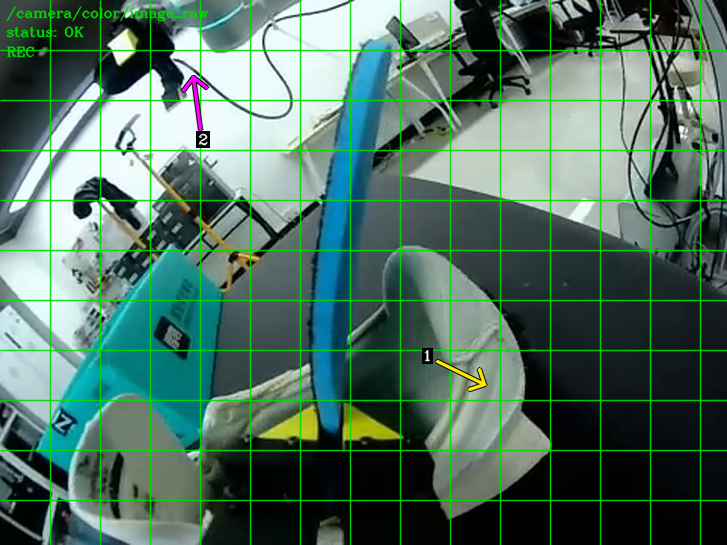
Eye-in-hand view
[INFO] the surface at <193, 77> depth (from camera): 88.0 in
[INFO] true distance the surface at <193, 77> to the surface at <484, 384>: 127.7 in
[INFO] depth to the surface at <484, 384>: 4.1 in
